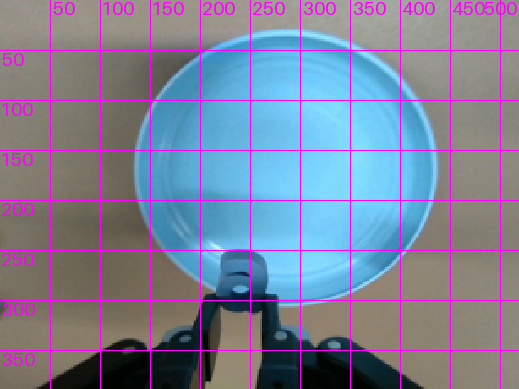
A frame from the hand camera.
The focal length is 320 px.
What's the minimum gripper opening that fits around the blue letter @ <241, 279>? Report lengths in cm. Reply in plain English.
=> Probably around 2.3 centimeters.
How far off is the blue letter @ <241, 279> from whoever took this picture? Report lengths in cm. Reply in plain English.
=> It's 14.8 centimeters away.
